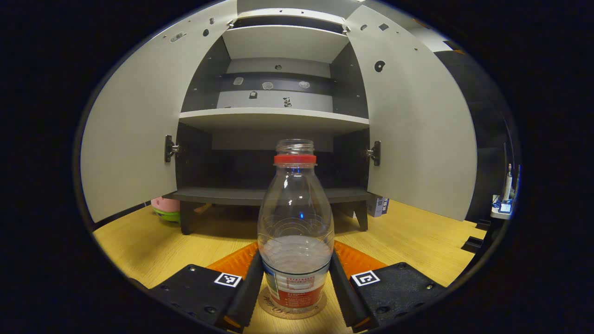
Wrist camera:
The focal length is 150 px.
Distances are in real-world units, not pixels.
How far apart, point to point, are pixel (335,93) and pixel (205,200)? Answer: Roughly 64.2cm.
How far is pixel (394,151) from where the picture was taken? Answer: Its depth is about 25.4cm.
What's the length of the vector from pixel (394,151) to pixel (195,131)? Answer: 51.4cm or so.
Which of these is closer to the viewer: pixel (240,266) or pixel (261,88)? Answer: Closer: pixel (240,266)
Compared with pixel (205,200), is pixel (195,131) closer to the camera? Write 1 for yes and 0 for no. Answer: 0
